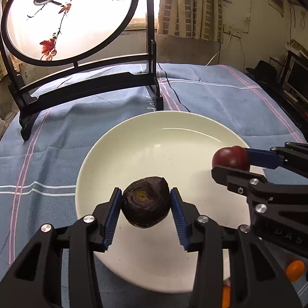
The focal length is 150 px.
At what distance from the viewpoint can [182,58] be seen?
0.868 metres

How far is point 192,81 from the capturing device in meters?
0.404

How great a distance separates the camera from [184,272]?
0.115 metres

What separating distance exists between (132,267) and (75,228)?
3.54 inches

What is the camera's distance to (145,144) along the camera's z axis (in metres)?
0.226

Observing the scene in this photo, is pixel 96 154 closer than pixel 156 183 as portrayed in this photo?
No

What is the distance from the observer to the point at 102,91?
304 millimetres

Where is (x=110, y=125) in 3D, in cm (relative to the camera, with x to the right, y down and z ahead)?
(-8.3, -5.5, 27.2)

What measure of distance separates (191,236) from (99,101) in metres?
0.345

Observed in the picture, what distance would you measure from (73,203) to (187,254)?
160 millimetres

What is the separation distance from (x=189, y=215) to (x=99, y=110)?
299mm

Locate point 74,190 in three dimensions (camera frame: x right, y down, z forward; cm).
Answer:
(-11.6, 5.3, 18.5)

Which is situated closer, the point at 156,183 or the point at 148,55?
the point at 156,183

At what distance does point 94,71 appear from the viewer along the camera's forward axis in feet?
1.408

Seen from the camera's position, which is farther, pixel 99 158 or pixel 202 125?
pixel 202 125

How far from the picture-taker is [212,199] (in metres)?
0.176

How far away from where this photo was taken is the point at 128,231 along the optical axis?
0.489 ft
